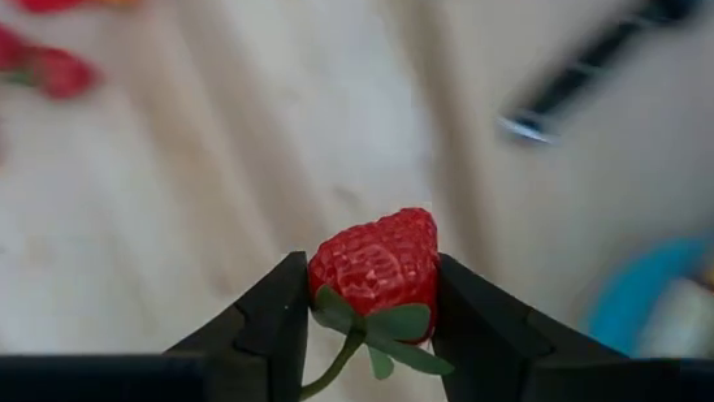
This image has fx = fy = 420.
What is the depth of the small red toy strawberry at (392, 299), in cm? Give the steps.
Real size ≈ 2.7 cm
Endpoints: (314, 308), (436, 295)
Apparent size = √((436 - 314)² + (308 - 295)²) = 123 px
Distance = focal length · real size / apparent size = 420 · 2.7 / 123 = 9.2 cm
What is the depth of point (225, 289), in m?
0.273
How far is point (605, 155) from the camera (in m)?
0.232
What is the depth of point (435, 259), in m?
0.098
